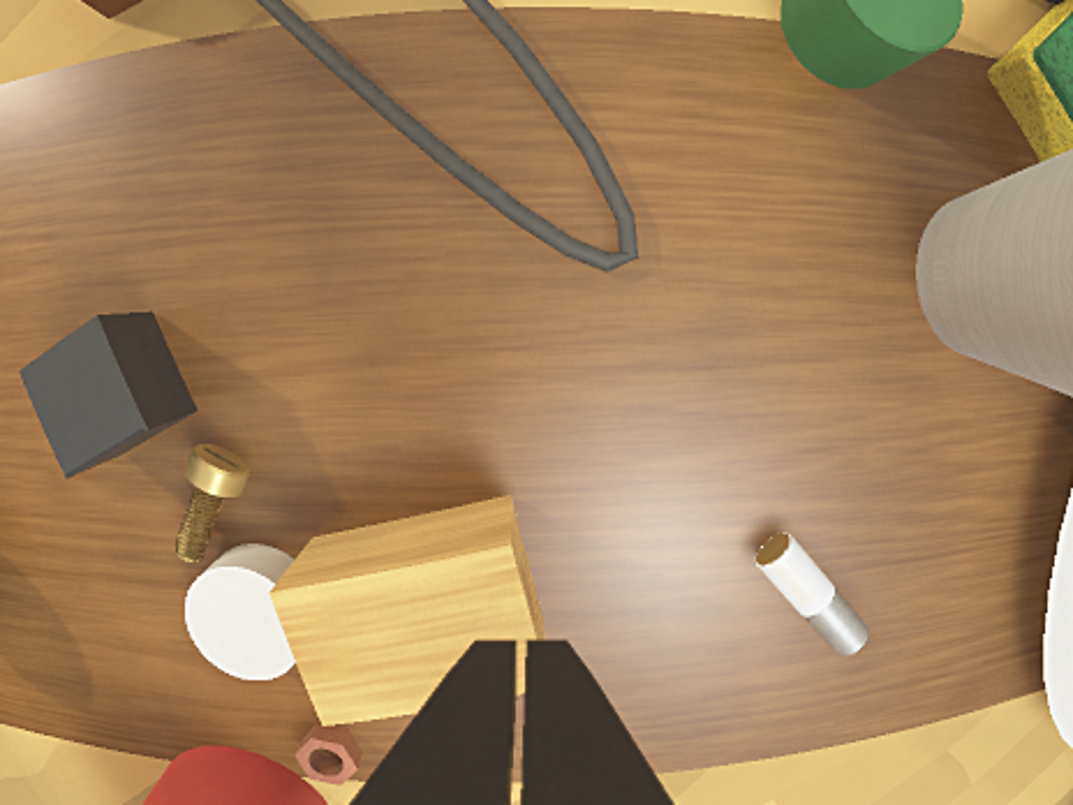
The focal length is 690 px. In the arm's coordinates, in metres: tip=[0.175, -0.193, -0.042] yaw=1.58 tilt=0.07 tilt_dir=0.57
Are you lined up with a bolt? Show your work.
Bolt: pixel (213, 484)
Spot straight below the gripper: (518, 578)
Gap right in the image: about -0.087 m
Gap up in the image: about 0.015 m
Image right, in the arm's axes = (cos(yaw), sin(yaw)) = (cos(1.58), sin(1.58)) = (-0.009, 1.000)
Image up, in the arm's axes = (-sin(yaw), cos(yaw)) = (-1.000, -0.009)
Move = gap right * image right + gap up * image up = -0.087 * (-0.009, 1.000) + 0.015 * (-1.000, -0.009) = (-0.014, -0.087) m
Target = tip + move = (0.175, -0.193) + (-0.014, -0.087) = (0.161, -0.280) m
Length of the move = sqrt((-0.014)^2 + (-0.087)^2) = 0.088 m
Lined up (within 0.02 m)? 0.088 >= 0.02, so no
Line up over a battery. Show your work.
Battery: pixel (812, 593)
Spot straight below the gripper: (518, 578)
Gap right in the image: about 0.092 m
Gap up in the image: about -0.022 m
Image right, in the arm's axes = (cos(yaw), sin(yaw)) = (cos(1.58), sin(1.58)) = (-0.009, 1.000)
Image up, in the arm's axes = (-sin(yaw), cos(yaw)) = (-1.000, -0.009)
Move = gap right * image right + gap up * image up = 0.092 * (-0.009, 1.000) + (-0.022) * (-1.000, -0.009) = (0.021, 0.092) m
Target = tip + move = (0.175, -0.193) + (0.021, 0.092) = (0.196, -0.101) m
Length of the move = sqrt(0.021^2 + 0.092^2) = 0.094 m
Lined up to begin with (within 0.02 m)? 0.094 >= 0.02, so no
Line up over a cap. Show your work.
Cap: pixel (241, 614)
Spot straight below the gripper: (518, 578)
Gap right in the image: about -0.082 m
Gap up in the image: about -0.025 m
Image right, in the arm's axes = (cos(yaw), sin(yaw)) = (cos(1.58), sin(1.58)) = (-0.009, 1.000)
Image up, in the arm's axes = (-sin(yaw), cos(yaw)) = (-1.000, -0.009)
Move = gap right * image right + gap up * image up = -0.082 * (-0.009, 1.000) + (-0.025) * (-1.000, -0.009) = (0.026, -0.082) m
Target = tip + move = (0.175, -0.193) + (0.026, -0.082) = (0.201, -0.275) m
Length of the move = sqrt(0.026^2 + (-0.082)^2) = 0.086 m
Lined up to begin with (within 0.02 m)? 0.086 >= 0.02, so no
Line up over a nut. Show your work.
Nut: pixel (327, 764)
Spot straight below the gripper: (518, 578)
Gap right in the image: about -0.068 m
Gap up in the image: about -0.092 m
Image right, in the arm's axes = (cos(yaw), sin(yaw)) = (cos(1.58), sin(1.58)) = (-0.009, 1.000)
Image up, in the arm's axes = (-sin(yaw), cos(yaw)) = (-1.000, -0.009)
Move = gap right * image right + gap up * image up = -0.068 * (-0.009, 1.000) + (-0.092) * (-1.000, -0.009) = (0.093, -0.067) m
Target = tip + move = (0.175, -0.193) + (0.093, -0.067) = (0.268, -0.260) m
Length of the move = sqrt(0.093^2 + (-0.067)^2) = 0.115 m
Lined up to begin with (within 0.02 m)? 0.115 >= 0.02, so no
